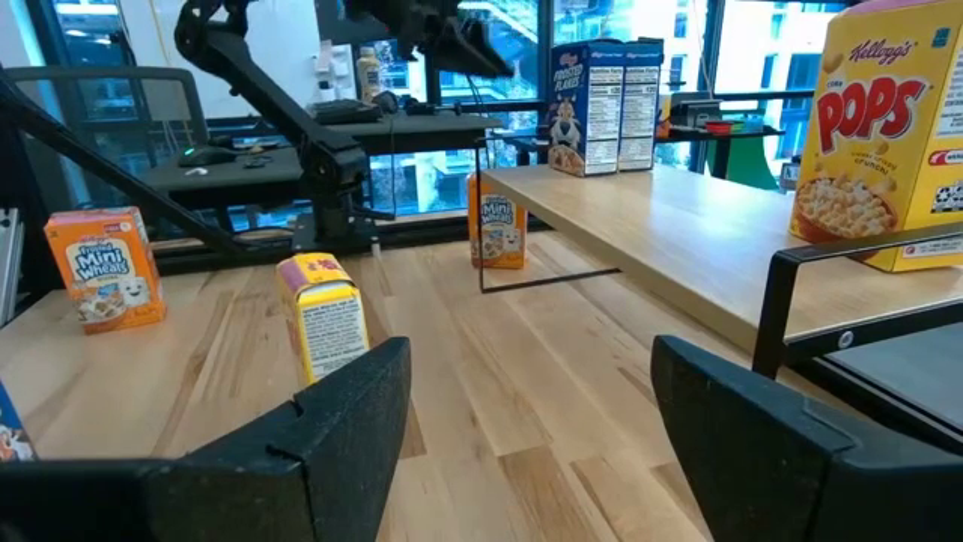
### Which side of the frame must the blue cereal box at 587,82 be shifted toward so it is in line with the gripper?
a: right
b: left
b

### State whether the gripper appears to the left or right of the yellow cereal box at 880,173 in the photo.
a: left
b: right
a

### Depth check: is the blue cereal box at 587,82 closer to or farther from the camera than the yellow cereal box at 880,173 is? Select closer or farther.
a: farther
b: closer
a

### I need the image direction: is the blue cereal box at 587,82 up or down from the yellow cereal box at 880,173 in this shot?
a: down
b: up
b

